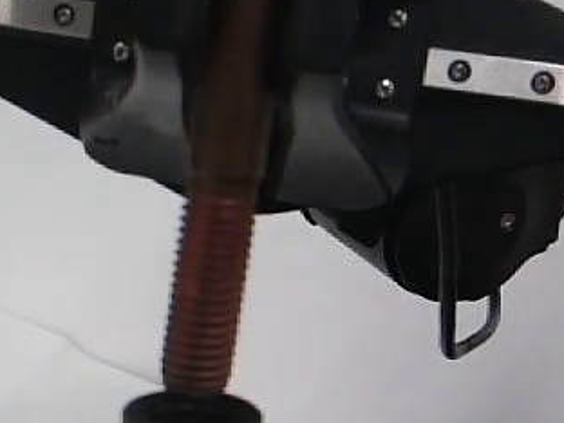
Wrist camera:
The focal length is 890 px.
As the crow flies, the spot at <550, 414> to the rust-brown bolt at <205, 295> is 704mm.
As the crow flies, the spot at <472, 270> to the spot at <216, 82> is 205mm.
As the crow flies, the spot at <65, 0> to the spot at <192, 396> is 91mm.
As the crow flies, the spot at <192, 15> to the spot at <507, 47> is 90mm.
